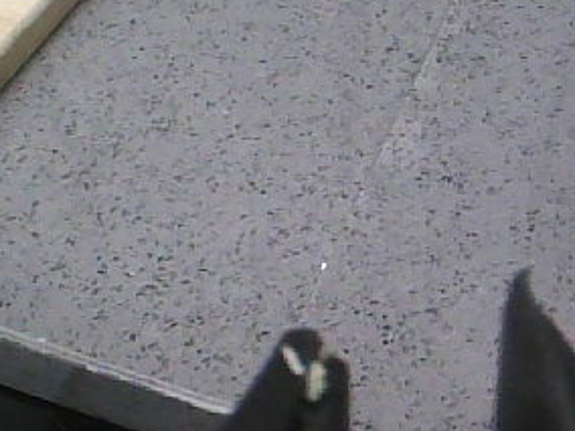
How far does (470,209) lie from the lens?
366 millimetres

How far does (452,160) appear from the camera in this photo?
381mm

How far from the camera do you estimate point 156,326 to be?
345 mm

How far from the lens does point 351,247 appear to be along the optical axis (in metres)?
0.359

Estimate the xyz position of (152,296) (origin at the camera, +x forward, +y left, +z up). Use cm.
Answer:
(35.2, 4.5, -2.7)

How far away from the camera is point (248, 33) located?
43.2 cm

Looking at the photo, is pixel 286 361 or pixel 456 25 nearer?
pixel 286 361

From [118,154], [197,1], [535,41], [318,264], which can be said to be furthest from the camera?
[197,1]

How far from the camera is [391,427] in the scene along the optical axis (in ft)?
1.039

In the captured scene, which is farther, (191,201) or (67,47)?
(67,47)

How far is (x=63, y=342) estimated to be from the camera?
34.3 centimetres

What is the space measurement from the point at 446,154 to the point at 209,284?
0.104 metres

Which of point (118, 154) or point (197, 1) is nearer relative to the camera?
point (118, 154)

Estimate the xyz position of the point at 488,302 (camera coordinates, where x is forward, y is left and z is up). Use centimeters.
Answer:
(34.2, -6.9, -3.0)

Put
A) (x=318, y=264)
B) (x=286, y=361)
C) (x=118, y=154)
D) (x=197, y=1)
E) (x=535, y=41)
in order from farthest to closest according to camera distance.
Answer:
(x=197, y=1)
(x=535, y=41)
(x=118, y=154)
(x=318, y=264)
(x=286, y=361)

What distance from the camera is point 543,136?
386 mm

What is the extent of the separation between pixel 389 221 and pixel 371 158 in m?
0.031

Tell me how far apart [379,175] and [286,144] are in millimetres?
40

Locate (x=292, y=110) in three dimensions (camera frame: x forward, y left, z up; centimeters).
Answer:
(40.2, -0.2, 4.2)

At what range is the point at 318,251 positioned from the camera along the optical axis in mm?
359

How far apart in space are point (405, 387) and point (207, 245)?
8.9 cm

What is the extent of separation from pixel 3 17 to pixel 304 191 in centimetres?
15.3
